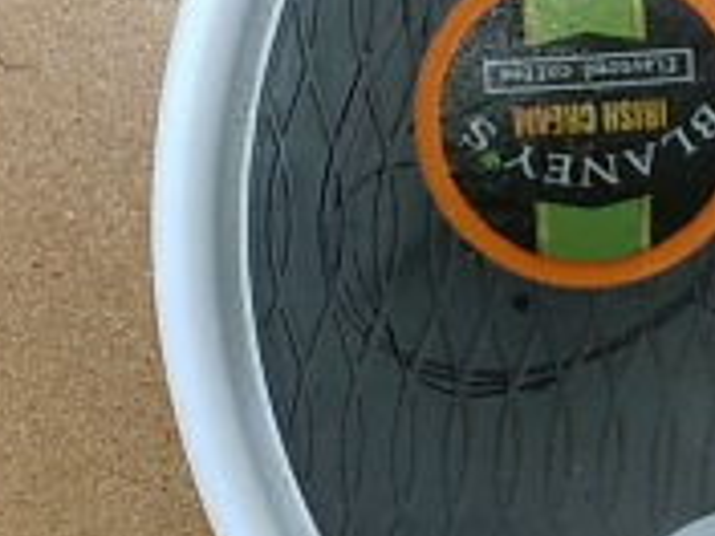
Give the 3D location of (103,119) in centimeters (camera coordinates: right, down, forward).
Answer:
(-8.3, -4.9, 42.0)

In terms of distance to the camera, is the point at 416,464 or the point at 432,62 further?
the point at 416,464

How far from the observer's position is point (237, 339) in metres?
0.237

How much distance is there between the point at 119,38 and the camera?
16.20 inches

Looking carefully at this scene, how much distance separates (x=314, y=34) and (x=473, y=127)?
0.189ft

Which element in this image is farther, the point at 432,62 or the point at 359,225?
the point at 359,225

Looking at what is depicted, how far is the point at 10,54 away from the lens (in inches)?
16.49

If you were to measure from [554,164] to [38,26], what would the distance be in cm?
27.9

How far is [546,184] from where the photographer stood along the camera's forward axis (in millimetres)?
178

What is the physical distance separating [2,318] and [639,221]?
313mm

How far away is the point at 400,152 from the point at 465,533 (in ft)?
0.251

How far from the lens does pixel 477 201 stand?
18.1cm

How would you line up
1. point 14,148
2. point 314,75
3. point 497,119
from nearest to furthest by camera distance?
point 497,119 < point 314,75 < point 14,148

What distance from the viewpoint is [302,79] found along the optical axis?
0.228 m

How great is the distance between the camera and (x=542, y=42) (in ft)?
0.568

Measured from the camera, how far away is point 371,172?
231 millimetres

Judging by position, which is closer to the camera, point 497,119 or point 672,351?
point 497,119

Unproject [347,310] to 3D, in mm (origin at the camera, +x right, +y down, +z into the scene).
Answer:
(-2, 8, 238)

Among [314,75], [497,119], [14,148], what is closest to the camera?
[497,119]

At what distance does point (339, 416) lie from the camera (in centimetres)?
24.3

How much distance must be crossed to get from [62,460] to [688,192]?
1.071 ft

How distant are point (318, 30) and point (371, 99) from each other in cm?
1.6

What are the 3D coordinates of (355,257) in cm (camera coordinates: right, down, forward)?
(0.0, -0.2, 23.5)
